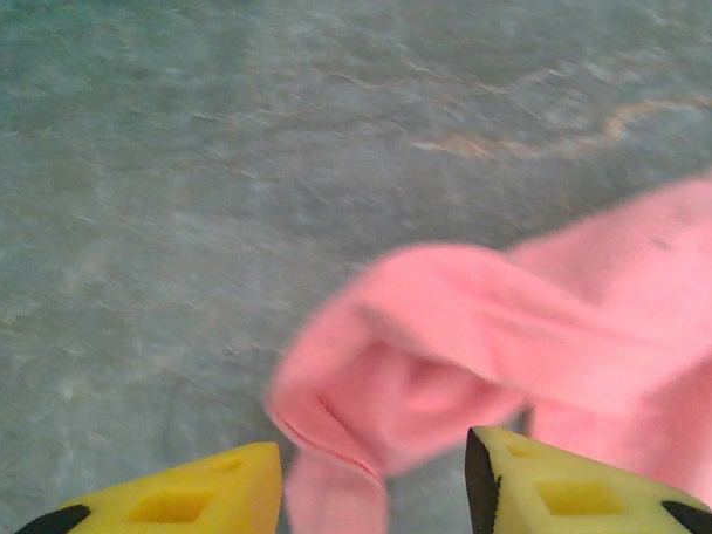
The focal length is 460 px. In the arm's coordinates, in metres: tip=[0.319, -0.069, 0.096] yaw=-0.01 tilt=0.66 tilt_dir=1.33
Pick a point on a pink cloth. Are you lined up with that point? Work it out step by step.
Pink cloth: pixel (604, 324)
Spot straight below the gripper: (338, 417)
Error right in the picture: about 0.091 m
Error up in the picture: about 0.031 m
Picture right, in the arm's axes = (cos(yaw), sin(yaw)) = (cos(-0.01), sin(-0.01)) = (1.000, -0.010)
Picture up, in the arm's axes = (-sin(yaw), cos(yaw)) = (0.010, 1.000)
Move = error right * picture right + error up * picture up = 0.091 * (1.000, -0.010) + 0.031 * (0.010, 1.000) = (0.091, 0.030) m
Target = tip + move = (0.319, -0.069) + (0.091, 0.030) = (0.410, -0.039) m
Distance to move = sqrt(0.091^2 + 0.030^2) = 0.096 m
Lined up (within 0.02 m)? 0.096 >= 0.02, so no
